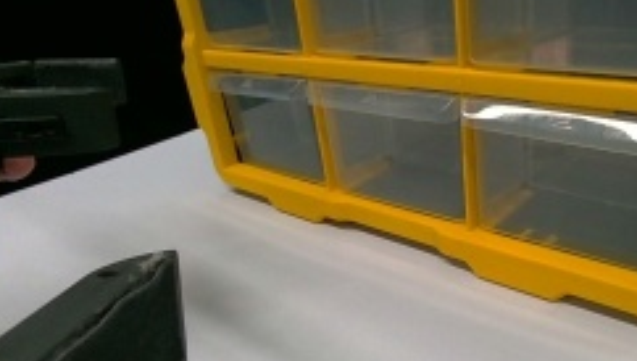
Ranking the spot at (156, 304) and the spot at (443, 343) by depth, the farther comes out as the spot at (443, 343).
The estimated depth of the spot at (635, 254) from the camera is 259 millimeters.
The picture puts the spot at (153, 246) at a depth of 443 millimeters.
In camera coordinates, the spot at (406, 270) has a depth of 348 millimeters.
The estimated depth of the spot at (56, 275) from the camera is 430 millimeters.
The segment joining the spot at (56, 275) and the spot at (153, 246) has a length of 67 millimeters.
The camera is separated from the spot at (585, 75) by 247 millimeters.
